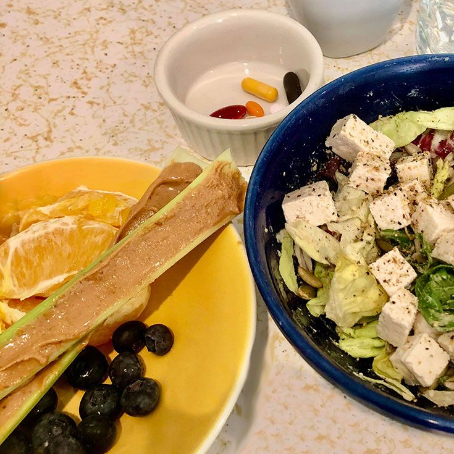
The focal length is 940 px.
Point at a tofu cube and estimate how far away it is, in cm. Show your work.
Location: (357, 139)
Opposite edges: (330, 133), (395, 146)
Size in the image = sqrt((395 - 330)**2 + (146 - 133)**2) = 66 px
Physical size ~ 3.0 cm
Depth = focal length * physical size / size in the image = 940 * 3.0 / 66 = 42.7 cm
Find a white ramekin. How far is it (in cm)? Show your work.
Location: (224, 49)
Opposite edges: (175, 120), (299, 24)
Size in the image = sqrt((299 - 175)**2 + (120 - 24)**2) = 157 px
Physical size ~ 8.2 cm
Depth = focal length * physical size / size in the image = 940 * 8.2 / 157 = 49.1 cm
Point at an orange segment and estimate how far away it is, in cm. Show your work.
Location: (82, 208)
Opposite edges: (22, 214), (135, 202)
Size in the image = sqrt((135 - 22)**2 + (214 - 202)**2) = 114 px
Physical size ~ 5.3 cm
Depth = focal length * physical size / size in the image = 940 * 5.3 / 114 = 43.7 cm
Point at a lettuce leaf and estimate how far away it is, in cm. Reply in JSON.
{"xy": [435, 119], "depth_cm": 45.3}
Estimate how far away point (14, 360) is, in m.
0.380
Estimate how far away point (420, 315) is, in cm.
39.5
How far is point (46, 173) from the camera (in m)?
0.451
